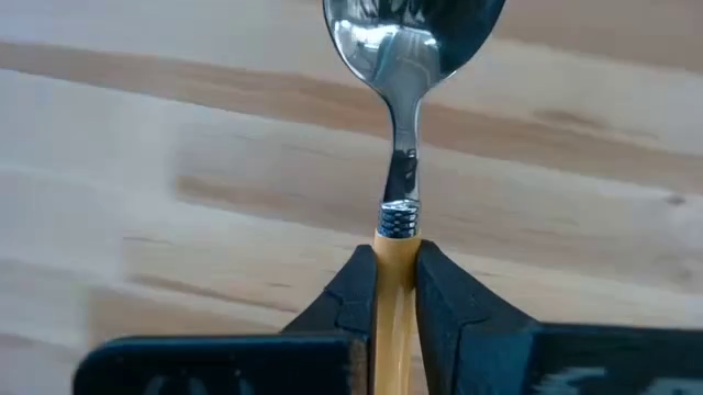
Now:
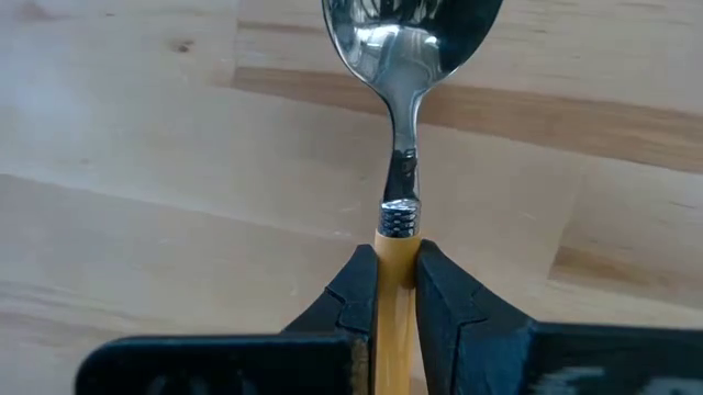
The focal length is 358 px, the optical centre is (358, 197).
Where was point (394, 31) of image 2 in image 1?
moved
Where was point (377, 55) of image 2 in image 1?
moved
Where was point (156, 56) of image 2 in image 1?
out of view
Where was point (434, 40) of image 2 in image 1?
moved
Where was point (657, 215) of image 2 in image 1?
[234, 149]
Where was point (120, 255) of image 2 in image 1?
out of view
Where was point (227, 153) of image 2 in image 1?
out of view
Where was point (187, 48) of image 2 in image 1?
out of view
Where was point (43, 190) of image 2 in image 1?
out of view
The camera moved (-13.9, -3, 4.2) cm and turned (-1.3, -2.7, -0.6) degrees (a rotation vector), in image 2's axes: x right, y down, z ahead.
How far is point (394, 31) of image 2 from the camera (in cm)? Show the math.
Match in image 1: it moved, so can't triangulate
Depth by eye ~ 8.4 cm
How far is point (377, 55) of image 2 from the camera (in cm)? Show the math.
Match in image 1: it moved, so can't triangulate
Depth by eye ~ 8.6 cm
